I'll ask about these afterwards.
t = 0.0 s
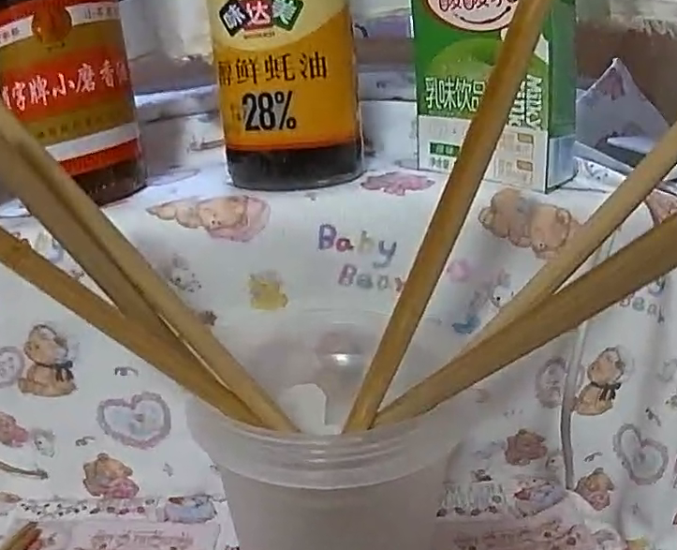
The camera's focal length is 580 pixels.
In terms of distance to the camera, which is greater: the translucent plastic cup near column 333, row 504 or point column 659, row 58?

Point column 659, row 58

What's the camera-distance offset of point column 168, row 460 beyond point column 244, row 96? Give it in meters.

Roughly 0.039 m

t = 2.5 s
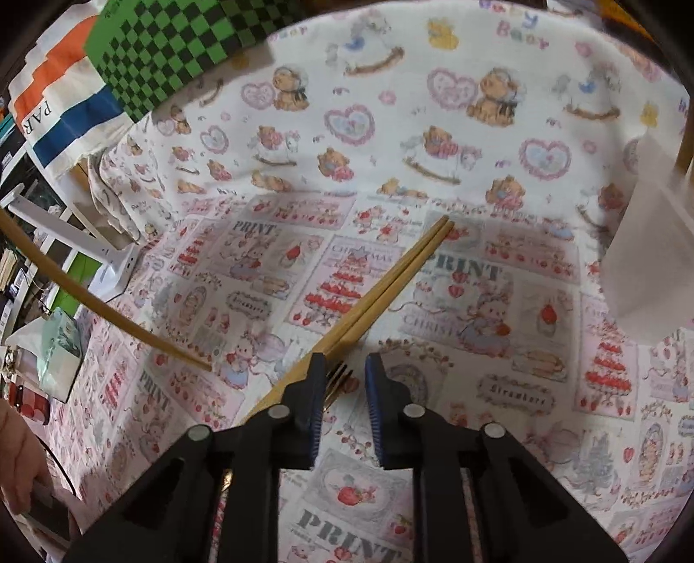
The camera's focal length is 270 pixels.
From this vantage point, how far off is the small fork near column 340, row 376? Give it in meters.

Roughly 0.133 m

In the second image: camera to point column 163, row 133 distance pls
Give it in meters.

Roughly 0.197 m

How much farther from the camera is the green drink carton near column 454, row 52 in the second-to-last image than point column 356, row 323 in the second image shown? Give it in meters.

0.092 m

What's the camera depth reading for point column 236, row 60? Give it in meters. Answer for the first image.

Roughly 0.218 m

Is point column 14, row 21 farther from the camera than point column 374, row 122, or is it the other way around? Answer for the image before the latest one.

Point column 374, row 122

